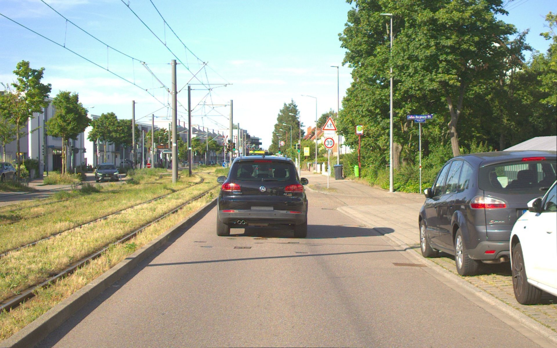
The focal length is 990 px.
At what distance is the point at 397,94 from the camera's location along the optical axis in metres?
50.1

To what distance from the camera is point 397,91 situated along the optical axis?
164 ft

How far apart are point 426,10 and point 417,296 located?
115 ft

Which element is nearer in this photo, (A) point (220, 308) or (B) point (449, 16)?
(A) point (220, 308)

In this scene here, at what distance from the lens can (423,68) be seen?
46694 mm

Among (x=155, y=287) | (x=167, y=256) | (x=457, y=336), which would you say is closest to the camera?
(x=457, y=336)

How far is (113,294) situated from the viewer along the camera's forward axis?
11.4 m

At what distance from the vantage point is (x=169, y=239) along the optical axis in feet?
58.4

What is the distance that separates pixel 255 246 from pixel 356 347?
9822 mm

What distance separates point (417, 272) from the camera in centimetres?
1411

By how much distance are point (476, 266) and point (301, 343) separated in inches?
197

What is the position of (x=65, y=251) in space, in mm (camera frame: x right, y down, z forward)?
(-3377, 1280, 15871)

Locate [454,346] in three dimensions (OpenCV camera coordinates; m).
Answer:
(1.50, 1.48, 8.37)

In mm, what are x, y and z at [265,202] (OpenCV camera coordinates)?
(-215, 611, 19122)

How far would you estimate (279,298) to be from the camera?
1113 cm

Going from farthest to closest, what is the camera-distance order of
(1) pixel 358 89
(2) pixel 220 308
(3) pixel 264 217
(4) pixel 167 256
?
1. (1) pixel 358 89
2. (3) pixel 264 217
3. (4) pixel 167 256
4. (2) pixel 220 308

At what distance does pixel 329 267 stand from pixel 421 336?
18.7 ft

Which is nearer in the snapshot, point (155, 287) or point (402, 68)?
point (155, 287)

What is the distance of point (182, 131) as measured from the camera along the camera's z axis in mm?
57123

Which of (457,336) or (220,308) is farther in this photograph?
(220,308)

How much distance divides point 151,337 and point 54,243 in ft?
30.9

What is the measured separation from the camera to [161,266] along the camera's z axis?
47.3ft

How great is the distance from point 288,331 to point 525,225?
3.22m
